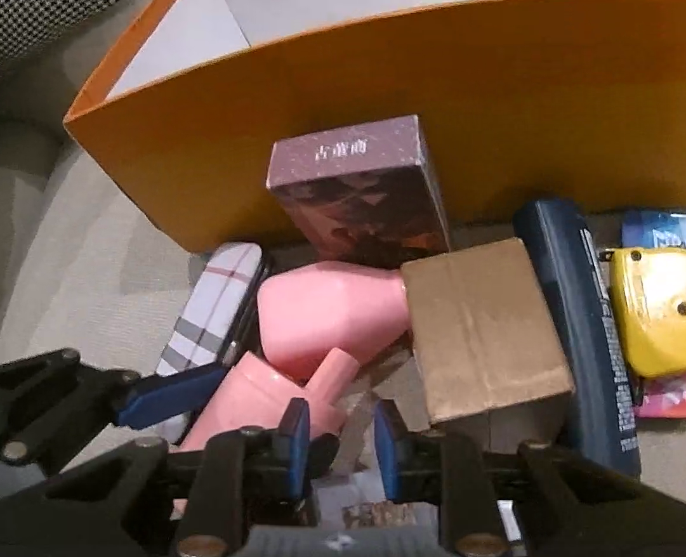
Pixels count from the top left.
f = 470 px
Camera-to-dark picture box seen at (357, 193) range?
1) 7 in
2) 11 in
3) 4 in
1)

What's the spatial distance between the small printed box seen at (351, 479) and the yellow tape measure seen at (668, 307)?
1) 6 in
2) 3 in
1)

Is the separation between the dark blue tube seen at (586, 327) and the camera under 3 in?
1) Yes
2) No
2)

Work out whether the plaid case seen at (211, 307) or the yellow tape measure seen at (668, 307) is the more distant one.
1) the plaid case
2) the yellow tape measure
1)

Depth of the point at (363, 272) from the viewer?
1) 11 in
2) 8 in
2)

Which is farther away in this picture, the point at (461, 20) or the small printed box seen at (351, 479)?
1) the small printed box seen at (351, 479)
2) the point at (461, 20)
1)

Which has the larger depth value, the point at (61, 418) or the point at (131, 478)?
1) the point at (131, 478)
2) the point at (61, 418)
2)

